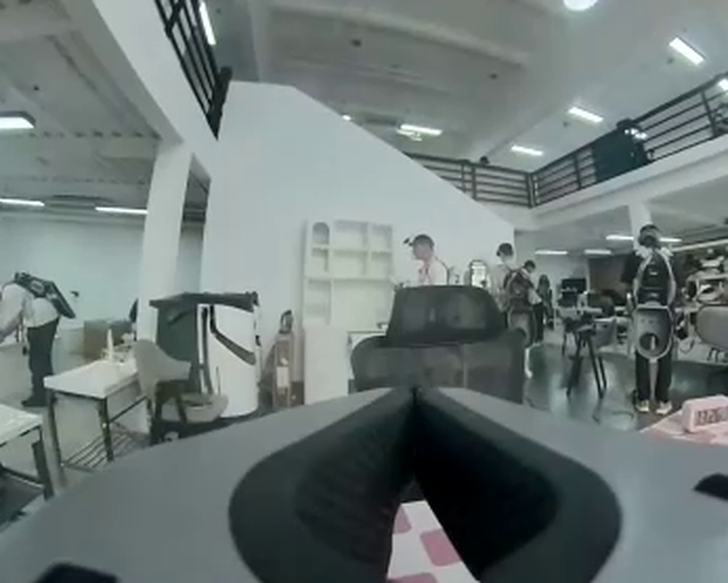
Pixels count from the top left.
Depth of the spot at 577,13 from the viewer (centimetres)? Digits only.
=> 387.1
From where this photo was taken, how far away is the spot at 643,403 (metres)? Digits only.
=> 2.410
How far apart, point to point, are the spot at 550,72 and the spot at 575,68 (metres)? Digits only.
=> 0.629
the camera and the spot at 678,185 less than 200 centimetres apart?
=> no
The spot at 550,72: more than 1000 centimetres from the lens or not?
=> no
